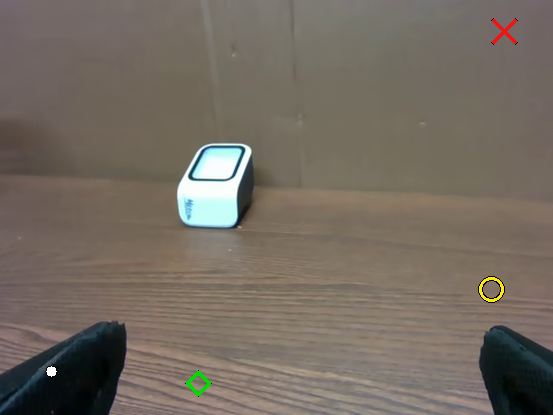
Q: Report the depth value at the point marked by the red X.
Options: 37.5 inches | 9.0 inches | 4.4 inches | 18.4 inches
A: 18.4 inches
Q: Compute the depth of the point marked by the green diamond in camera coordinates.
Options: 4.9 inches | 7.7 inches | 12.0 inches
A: 12.0 inches
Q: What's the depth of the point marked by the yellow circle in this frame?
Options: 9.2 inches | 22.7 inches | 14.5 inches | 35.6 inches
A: 14.5 inches
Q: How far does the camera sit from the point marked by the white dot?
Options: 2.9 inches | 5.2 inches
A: 2.9 inches
